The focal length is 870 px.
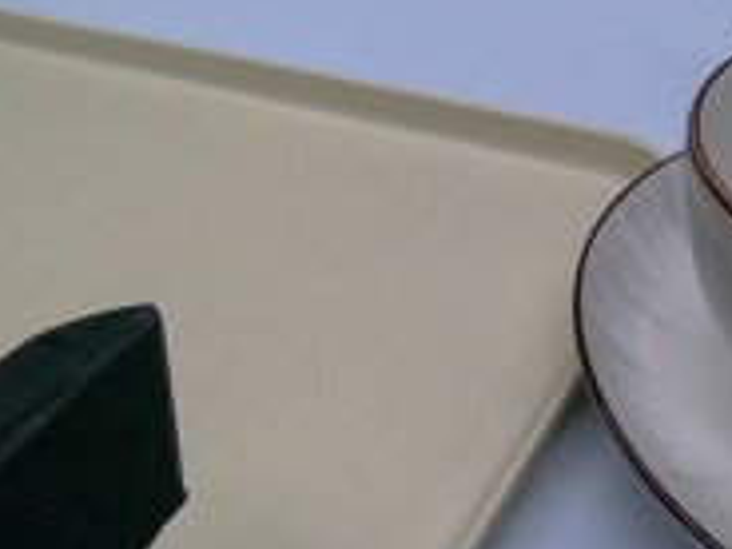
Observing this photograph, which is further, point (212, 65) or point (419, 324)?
point (212, 65)

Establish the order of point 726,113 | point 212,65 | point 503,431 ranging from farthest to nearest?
point 212,65 > point 503,431 > point 726,113

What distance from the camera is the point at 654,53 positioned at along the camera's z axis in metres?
0.342

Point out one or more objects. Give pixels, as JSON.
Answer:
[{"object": "tray", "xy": [133, 284]}]

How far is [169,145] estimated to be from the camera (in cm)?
32.8

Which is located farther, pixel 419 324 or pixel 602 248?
pixel 419 324

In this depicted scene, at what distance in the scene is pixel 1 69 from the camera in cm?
40.1

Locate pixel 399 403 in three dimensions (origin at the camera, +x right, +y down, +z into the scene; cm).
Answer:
(0.9, 3.1, 20.8)

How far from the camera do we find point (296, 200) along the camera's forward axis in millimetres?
288

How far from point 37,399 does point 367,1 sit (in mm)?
376

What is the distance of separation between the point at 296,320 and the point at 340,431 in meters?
0.044

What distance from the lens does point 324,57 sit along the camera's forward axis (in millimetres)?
377

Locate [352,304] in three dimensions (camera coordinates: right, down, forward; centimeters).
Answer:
(-0.3, 0.8, 24.2)

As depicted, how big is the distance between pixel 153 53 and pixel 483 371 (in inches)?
9.07

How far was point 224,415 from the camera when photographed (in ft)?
0.709

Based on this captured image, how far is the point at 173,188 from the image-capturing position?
30.5 centimetres

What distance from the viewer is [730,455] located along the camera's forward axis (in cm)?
16.9

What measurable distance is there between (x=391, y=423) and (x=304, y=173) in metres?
0.122
